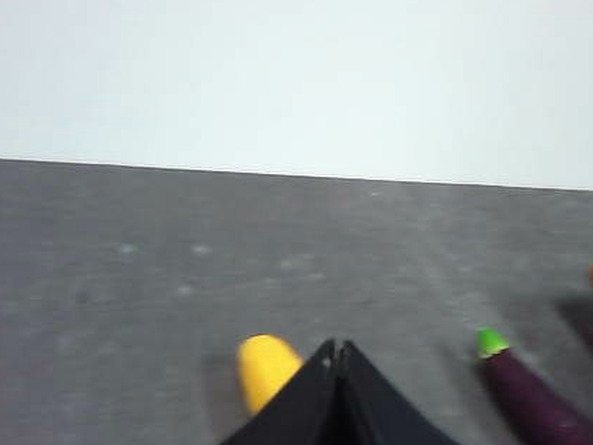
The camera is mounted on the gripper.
what depth is the eggplant at (553, 415) at
I need it in centimeters. No need to be exact.
The eggplant at (553, 415) is at a depth of 41 cm.
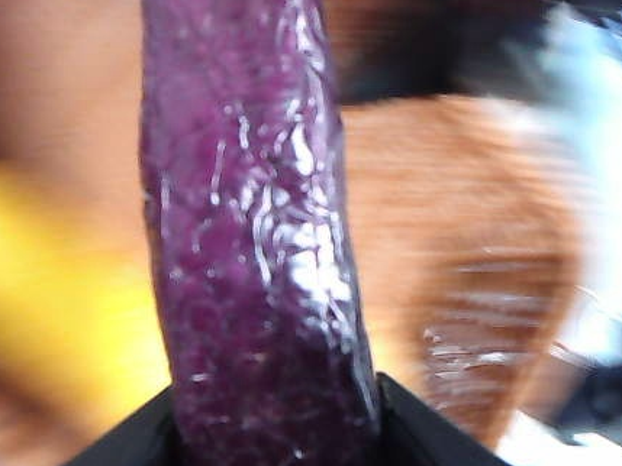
what depth is the spot at (170, 99) at
I need it in centimeters. No need to be exact.
The spot at (170, 99) is at a depth of 10 cm.
